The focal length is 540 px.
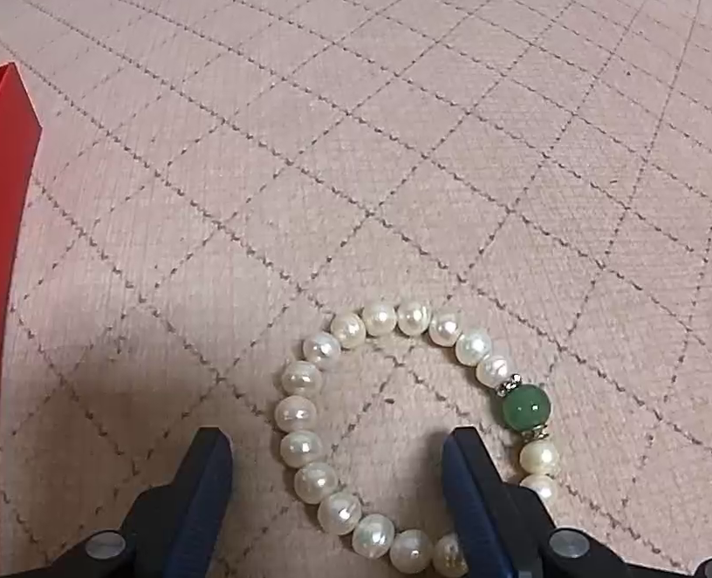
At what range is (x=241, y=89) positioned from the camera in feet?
0.650

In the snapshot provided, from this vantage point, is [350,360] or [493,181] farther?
[493,181]

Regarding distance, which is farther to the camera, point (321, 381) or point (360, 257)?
point (360, 257)

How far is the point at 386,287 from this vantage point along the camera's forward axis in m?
0.149

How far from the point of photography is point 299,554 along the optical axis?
0.109 meters

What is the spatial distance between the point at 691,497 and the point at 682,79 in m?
0.206

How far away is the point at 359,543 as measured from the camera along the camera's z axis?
0.110 meters

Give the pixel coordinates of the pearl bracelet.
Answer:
(415, 435)

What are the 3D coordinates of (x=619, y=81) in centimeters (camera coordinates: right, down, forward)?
(12.1, -9.6, 21.2)

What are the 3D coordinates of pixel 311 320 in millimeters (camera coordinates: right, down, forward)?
(-12, 8, 143)

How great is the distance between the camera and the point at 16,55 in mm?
227

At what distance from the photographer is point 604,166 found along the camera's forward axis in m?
0.180

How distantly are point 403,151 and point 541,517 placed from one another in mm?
130

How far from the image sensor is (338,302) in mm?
146

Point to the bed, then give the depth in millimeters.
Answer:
(433, 156), 179 millimeters

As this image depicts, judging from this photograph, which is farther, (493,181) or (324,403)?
(493,181)

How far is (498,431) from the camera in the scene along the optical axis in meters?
0.127

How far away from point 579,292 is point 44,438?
0.156 metres

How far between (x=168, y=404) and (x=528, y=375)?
0.307 ft
